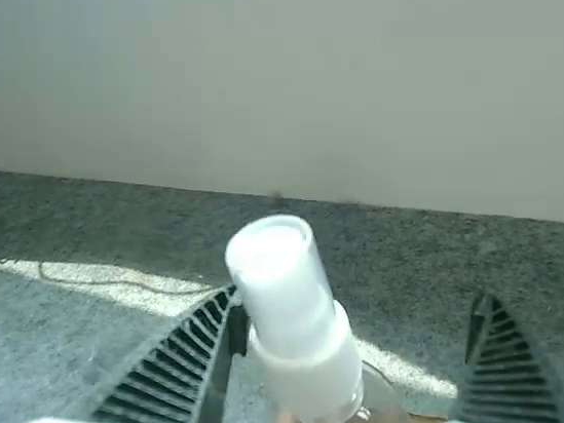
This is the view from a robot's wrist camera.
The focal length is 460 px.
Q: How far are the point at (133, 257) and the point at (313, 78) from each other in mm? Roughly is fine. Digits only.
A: 183
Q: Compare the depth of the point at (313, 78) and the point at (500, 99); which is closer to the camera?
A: point at (500, 99)
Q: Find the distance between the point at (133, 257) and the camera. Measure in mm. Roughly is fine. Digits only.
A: 345
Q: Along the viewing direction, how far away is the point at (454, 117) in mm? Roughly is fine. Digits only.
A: 276
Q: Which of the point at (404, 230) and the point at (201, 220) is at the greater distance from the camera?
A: point at (201, 220)
